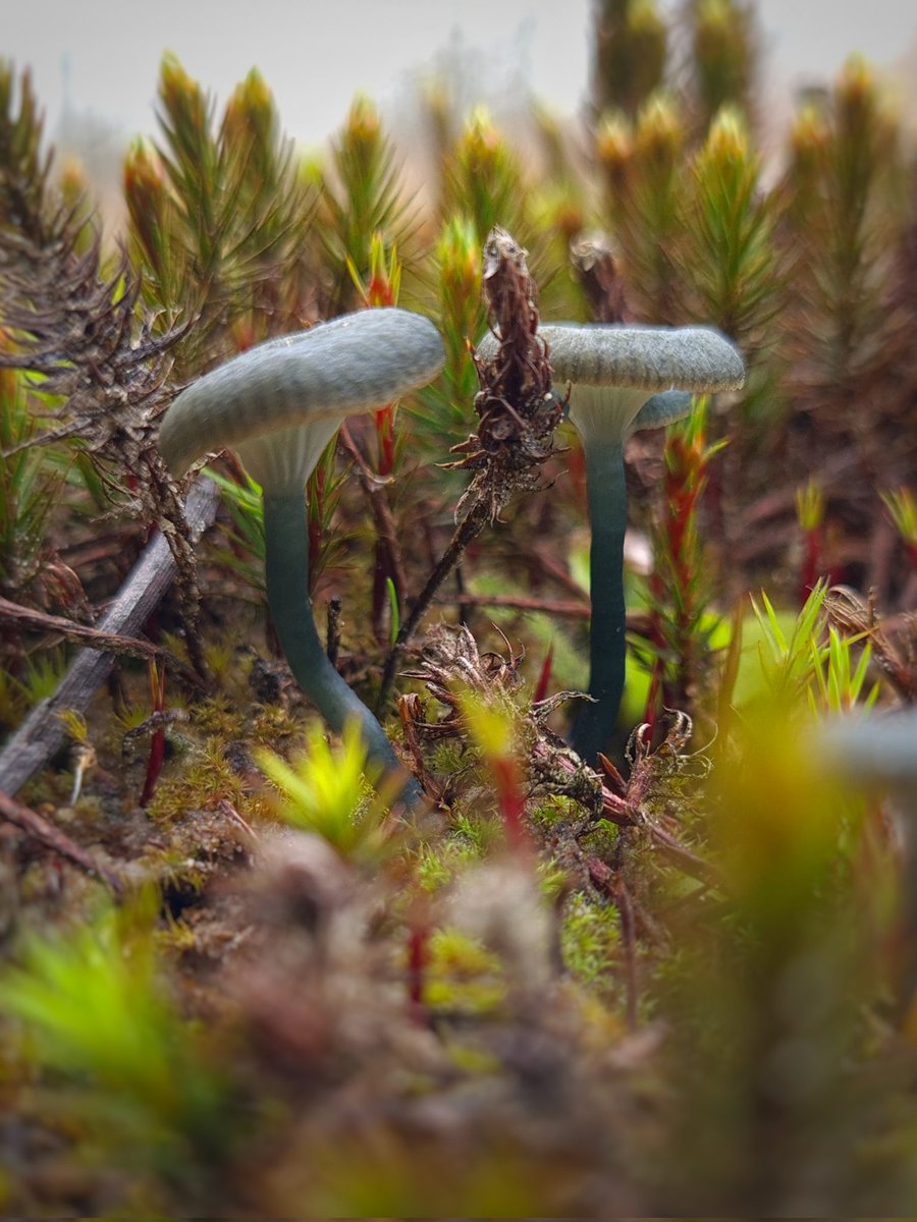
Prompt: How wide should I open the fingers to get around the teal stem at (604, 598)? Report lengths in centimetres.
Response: 0.3 centimetres

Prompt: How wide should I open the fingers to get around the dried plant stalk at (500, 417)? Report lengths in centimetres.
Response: 0.5 centimetres

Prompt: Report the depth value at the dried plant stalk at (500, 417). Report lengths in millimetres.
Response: 74 millimetres

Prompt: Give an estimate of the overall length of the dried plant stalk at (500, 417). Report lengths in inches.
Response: 1.2 inches

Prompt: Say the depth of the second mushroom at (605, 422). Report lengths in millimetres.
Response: 90 millimetres

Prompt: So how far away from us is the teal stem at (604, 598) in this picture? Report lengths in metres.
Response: 0.090 metres

